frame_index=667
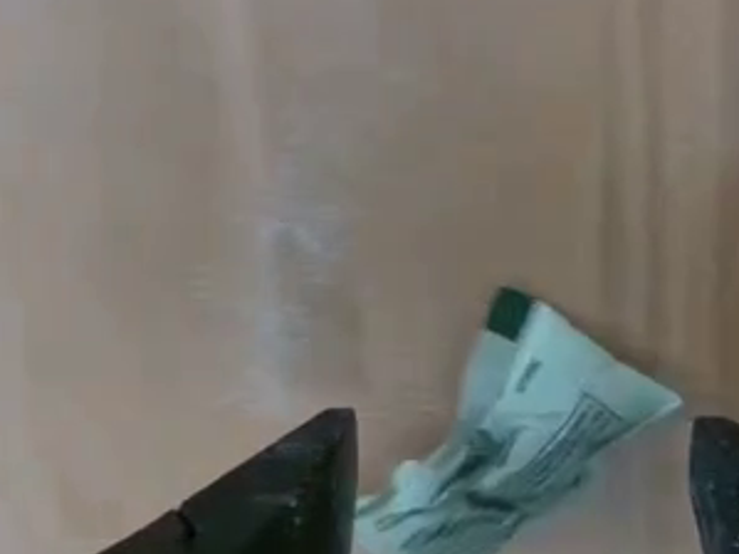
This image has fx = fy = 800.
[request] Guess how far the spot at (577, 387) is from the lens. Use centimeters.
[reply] ~11.7 cm
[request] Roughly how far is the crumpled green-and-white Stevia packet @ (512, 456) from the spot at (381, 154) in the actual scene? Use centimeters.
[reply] ~5.0 cm
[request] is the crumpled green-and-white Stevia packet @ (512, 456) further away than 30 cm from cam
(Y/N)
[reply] N
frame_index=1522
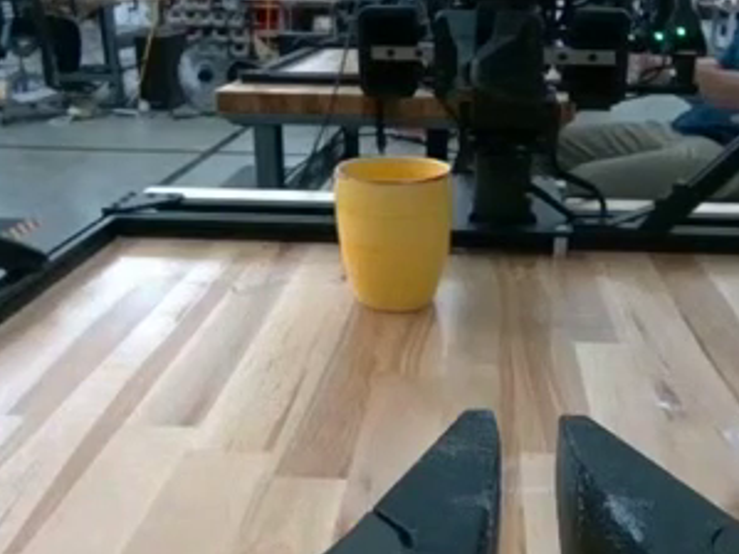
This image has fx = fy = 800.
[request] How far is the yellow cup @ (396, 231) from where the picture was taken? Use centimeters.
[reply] ~60.4 cm
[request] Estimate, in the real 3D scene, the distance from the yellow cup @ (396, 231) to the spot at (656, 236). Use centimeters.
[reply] ~29.6 cm
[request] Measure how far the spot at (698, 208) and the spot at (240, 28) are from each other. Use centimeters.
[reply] ~467.7 cm
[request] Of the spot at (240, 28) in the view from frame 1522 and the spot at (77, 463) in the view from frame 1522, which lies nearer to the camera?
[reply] the spot at (77, 463) in the view from frame 1522
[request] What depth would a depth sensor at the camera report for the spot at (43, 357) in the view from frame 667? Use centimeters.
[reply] ~14.0 cm
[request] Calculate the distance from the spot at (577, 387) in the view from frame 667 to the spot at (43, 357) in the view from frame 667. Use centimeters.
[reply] ~8.8 cm
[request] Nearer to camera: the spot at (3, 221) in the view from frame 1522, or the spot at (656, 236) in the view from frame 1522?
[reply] the spot at (656, 236) in the view from frame 1522
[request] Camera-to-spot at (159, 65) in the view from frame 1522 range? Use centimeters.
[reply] ~546.2 cm
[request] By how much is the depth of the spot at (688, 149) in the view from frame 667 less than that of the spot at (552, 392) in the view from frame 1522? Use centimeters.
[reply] 39.3 cm
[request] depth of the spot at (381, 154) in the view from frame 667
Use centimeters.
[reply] ~11.8 cm
